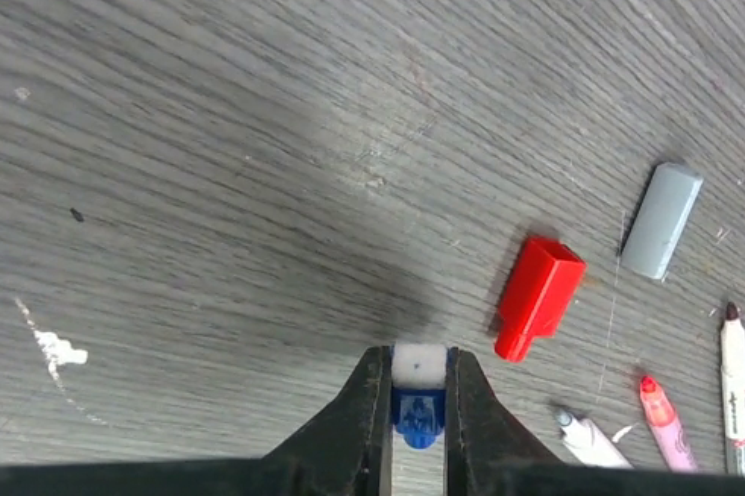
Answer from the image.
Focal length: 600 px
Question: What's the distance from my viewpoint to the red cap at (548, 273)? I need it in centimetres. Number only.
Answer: 14.9

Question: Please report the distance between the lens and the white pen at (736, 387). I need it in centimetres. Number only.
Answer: 22.7

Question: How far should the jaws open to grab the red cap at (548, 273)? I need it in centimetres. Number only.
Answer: 1.7

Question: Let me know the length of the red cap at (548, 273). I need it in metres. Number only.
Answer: 0.034

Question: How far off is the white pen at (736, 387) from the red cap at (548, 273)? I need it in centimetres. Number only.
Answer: 12.6

